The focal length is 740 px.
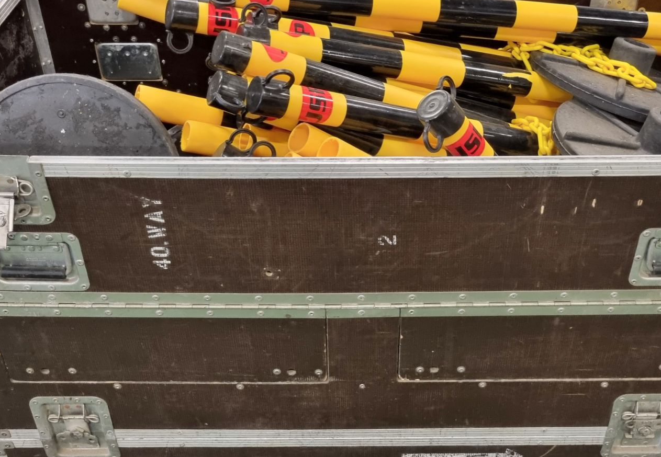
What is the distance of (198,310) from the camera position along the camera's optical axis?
52.2 inches

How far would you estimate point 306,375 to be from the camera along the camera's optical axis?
142 centimetres

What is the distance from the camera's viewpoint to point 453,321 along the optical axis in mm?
1335

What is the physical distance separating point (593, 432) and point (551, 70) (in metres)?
0.76

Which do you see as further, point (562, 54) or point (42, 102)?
point (562, 54)

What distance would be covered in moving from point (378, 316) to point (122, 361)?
49 centimetres

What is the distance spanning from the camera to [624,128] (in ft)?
4.72

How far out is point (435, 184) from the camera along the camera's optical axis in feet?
3.86

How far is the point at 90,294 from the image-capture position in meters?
1.31

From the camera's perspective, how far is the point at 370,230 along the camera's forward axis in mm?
1227

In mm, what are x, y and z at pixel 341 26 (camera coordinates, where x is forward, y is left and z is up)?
(1608, -24, 436)

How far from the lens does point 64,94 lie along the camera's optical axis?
1.32 metres

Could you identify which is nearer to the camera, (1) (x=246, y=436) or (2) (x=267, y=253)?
(2) (x=267, y=253)

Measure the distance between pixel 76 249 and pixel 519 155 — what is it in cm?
86

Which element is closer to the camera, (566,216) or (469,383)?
(566,216)

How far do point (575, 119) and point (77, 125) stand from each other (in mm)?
953

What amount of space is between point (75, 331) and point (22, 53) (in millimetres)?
690

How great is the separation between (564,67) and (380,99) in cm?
43

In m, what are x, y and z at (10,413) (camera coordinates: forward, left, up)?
(1.48, 0.63, -0.37)

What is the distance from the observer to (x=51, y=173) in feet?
3.87

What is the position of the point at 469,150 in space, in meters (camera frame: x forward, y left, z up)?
(1.35, -0.25, 0.14)
